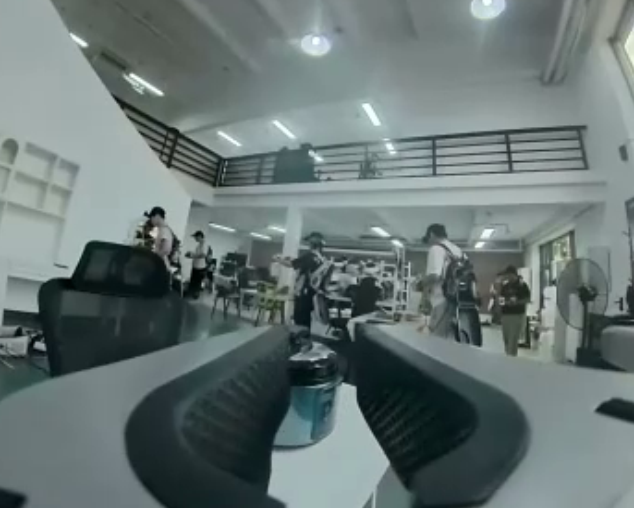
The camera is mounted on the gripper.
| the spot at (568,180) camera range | 3.86 m. |
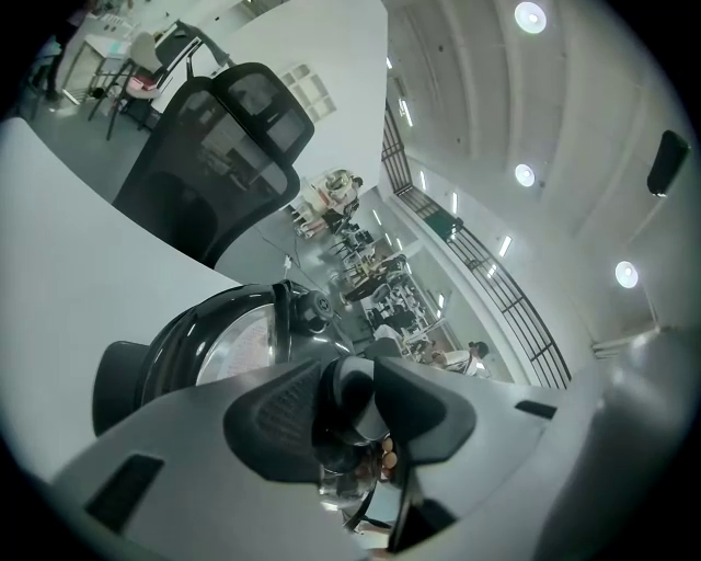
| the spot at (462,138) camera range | 4.11 m. |
